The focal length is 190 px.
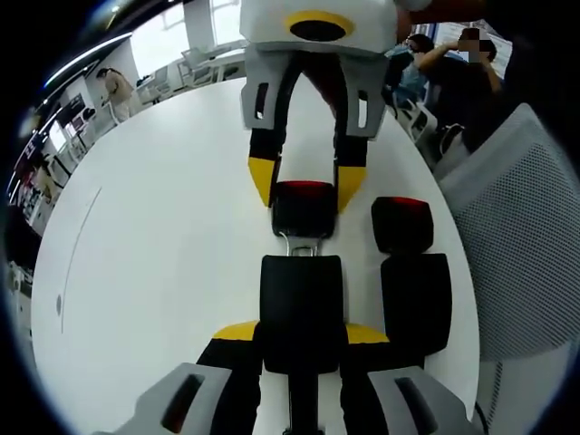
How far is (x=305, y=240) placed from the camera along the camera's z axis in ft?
0.533

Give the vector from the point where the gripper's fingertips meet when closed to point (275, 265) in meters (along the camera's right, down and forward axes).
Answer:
(-0.018, -0.036, 0.006)

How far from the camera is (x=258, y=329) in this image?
98mm

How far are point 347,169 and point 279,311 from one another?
0.369 feet

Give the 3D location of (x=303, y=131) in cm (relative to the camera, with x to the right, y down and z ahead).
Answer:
(0.7, -14.0, 24.8)

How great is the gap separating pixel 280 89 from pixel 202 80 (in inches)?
93.92

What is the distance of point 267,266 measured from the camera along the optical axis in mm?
121

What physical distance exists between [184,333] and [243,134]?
0.263 metres

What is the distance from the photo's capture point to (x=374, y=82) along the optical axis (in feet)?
0.309

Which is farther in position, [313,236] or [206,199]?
[206,199]

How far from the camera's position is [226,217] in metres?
0.181

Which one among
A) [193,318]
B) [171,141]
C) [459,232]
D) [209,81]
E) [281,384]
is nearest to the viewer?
[281,384]

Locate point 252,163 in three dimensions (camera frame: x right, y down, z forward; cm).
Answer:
(-3.7, -5.4, 14.5)

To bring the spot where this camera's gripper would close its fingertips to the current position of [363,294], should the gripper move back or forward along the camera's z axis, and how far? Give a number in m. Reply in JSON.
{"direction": "forward", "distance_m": 0.028}

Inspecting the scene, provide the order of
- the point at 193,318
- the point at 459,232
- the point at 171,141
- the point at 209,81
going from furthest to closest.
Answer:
the point at 209,81 → the point at 171,141 → the point at 459,232 → the point at 193,318

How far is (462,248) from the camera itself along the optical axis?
15.8 centimetres

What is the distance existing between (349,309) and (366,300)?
0.054 feet

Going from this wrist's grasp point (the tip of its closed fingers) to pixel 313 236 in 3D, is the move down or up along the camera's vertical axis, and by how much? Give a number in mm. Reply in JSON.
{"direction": "up", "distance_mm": 54}

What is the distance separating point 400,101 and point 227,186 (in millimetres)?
1615

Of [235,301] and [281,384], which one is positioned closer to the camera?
[281,384]

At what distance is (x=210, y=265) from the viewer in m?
0.157

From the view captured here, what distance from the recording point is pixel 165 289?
0.144 m

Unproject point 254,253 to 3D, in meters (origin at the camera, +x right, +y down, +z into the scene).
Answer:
(-0.038, 0.020, 0.163)

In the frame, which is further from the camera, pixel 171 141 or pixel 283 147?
pixel 171 141

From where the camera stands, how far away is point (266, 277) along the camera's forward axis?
0.118m

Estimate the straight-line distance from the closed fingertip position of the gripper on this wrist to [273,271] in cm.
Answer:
3.8

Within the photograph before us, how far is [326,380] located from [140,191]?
0.321 meters
